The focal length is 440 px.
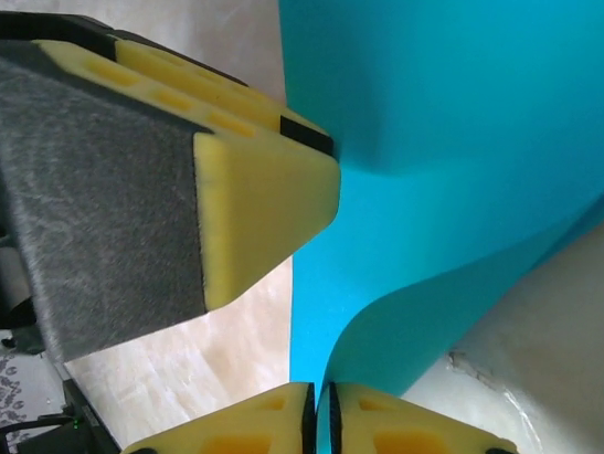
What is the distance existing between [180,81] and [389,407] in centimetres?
9.0

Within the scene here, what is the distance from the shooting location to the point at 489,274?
0.09m

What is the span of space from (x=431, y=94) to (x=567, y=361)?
0.204ft

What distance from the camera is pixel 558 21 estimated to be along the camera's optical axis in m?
0.07

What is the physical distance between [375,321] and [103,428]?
41.9 cm

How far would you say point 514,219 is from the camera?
8.4cm

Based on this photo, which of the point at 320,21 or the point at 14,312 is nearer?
the point at 14,312

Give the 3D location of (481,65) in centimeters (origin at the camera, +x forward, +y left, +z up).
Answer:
(8.5, -3.6, 3.2)

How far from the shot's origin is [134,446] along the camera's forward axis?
0.216 feet

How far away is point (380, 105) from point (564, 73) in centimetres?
4.2

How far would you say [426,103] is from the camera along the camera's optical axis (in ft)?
0.31

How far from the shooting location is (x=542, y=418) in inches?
3.49

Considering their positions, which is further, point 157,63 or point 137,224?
point 157,63

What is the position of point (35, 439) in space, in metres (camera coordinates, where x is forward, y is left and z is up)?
(0.420, 0.256, -0.204)

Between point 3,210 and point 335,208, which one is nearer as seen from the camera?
point 3,210

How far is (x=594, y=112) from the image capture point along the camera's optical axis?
2.80 inches

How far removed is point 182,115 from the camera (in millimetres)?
76

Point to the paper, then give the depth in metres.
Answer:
(464, 102), 0.089 metres
